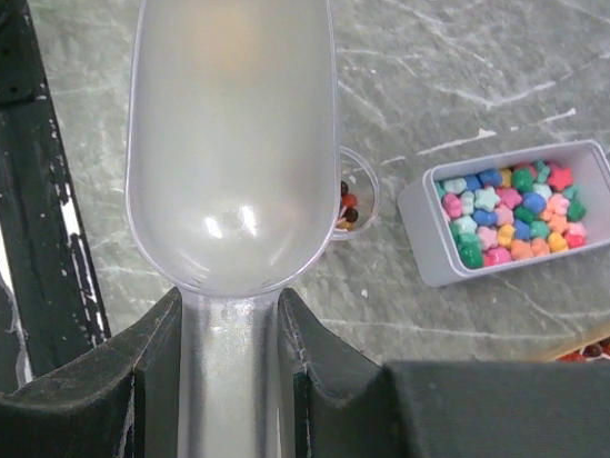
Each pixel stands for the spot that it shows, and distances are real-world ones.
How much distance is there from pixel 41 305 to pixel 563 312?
0.48m

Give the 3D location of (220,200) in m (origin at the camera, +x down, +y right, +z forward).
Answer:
(-0.008, -0.023, 0.127)

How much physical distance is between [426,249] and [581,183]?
0.19m

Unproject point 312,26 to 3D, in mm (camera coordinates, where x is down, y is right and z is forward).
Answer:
(-57, 2, 136)

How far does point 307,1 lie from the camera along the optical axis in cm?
13.6

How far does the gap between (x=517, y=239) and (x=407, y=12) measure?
0.911 feet

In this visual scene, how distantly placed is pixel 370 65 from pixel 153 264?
1.497ft

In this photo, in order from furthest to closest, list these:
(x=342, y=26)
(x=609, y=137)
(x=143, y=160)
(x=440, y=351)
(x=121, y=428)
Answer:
(x=609, y=137)
(x=342, y=26)
(x=440, y=351)
(x=143, y=160)
(x=121, y=428)

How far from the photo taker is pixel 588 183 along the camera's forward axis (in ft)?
1.68

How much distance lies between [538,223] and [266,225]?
444 millimetres

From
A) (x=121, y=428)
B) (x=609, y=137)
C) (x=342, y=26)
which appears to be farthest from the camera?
(x=609, y=137)

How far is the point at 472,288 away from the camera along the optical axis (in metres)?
0.48

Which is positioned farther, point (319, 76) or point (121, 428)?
point (319, 76)

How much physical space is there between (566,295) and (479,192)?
13.7 centimetres

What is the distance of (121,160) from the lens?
1.392 feet

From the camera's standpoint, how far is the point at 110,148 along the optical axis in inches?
16.72

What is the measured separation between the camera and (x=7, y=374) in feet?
1.13

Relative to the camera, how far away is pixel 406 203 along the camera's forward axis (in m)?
0.47

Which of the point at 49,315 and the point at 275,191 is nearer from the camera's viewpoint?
the point at 275,191

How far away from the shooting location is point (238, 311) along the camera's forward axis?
12.0 centimetres

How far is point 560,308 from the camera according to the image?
49.9cm

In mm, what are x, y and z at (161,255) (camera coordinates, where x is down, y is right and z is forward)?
(7, -37, 122)

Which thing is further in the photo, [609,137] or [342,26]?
[609,137]
